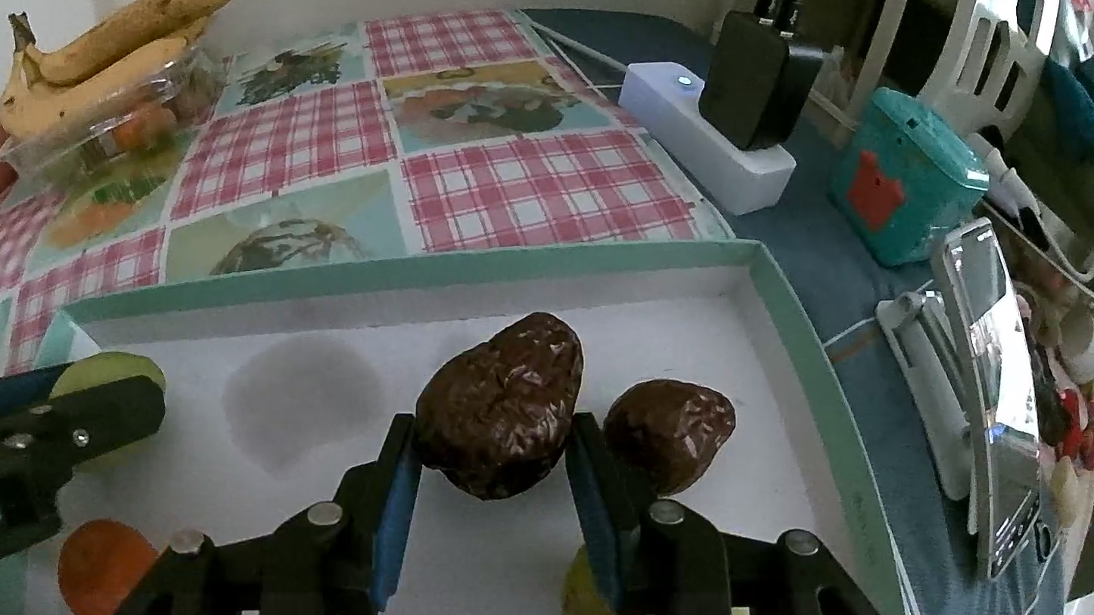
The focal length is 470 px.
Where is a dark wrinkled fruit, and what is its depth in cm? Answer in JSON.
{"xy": [492, 414], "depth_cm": 10.4}
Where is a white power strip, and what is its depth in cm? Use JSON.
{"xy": [661, 93], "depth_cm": 23.6}
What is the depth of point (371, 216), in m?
0.196
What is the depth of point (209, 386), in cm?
14.9
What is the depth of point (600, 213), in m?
0.199
